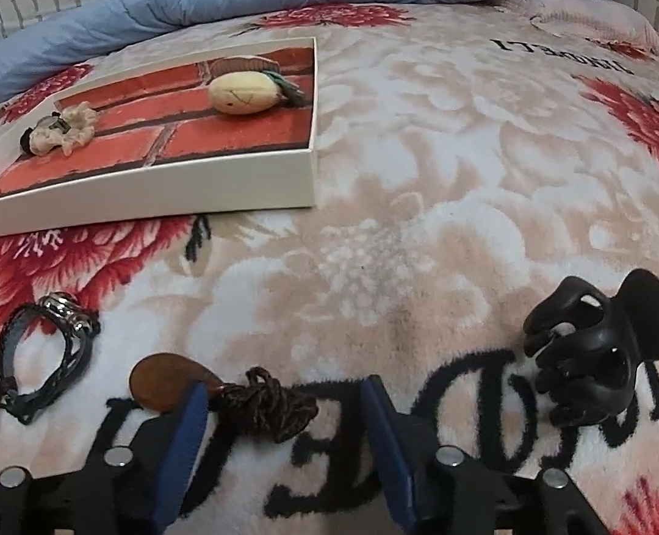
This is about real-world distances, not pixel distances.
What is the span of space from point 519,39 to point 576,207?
42.5cm

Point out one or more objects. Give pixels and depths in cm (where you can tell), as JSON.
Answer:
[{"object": "brick-pattern floor", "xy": [225, 136], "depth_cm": 25.2}, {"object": "knotted brown cord", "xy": [281, 402]}, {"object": "black cord bracelet", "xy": [49, 374]}]

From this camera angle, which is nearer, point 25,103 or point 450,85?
point 450,85

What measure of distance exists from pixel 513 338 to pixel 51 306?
7.79 inches

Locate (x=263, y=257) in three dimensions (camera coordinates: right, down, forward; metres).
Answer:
(-0.031, -0.005, 0.174)

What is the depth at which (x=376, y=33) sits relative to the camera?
0.414m

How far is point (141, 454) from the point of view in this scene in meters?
0.071

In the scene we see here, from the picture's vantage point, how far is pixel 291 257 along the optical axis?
17.2 cm

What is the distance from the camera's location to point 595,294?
0.102 m

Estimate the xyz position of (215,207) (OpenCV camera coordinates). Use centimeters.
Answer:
(-6.0, -3.3, 19.2)

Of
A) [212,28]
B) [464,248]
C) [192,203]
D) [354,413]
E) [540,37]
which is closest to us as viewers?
[354,413]

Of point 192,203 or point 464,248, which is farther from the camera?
point 192,203

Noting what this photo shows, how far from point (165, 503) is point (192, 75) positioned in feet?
1.312

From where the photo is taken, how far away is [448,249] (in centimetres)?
16.0

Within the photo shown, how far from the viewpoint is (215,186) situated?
0.181m

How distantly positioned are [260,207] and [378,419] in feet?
0.430

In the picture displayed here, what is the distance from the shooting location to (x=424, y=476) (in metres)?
0.071

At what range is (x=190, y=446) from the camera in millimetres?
87
